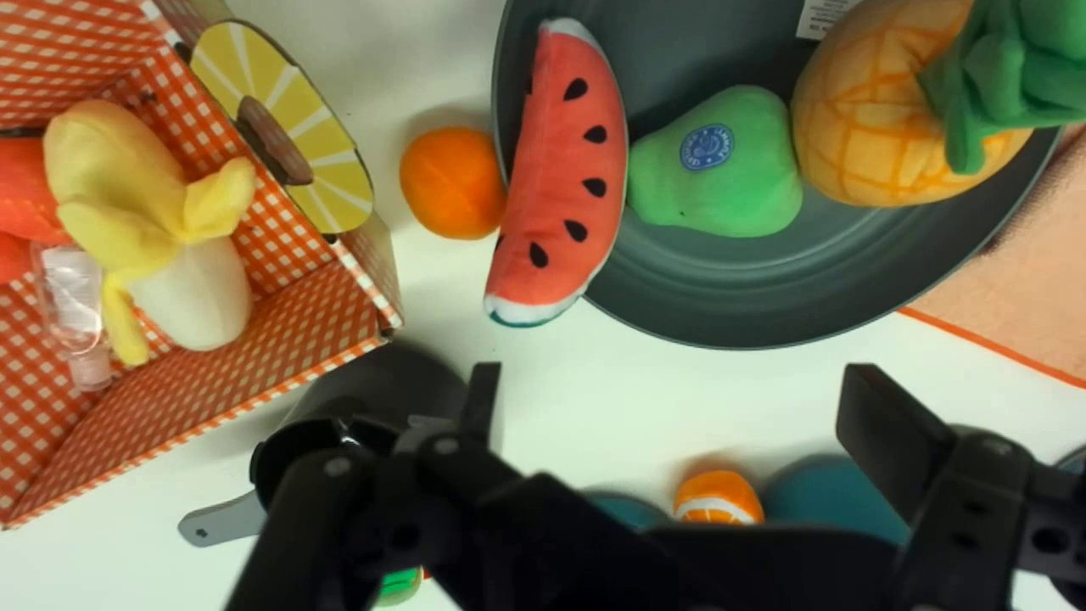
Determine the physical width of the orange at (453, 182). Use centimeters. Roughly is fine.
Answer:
5
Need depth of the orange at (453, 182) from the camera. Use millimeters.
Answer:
293
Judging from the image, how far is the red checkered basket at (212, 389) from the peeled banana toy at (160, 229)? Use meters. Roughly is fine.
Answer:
0.08
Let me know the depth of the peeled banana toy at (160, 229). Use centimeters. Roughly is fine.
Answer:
29
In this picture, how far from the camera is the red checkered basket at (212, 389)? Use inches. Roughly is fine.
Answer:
12
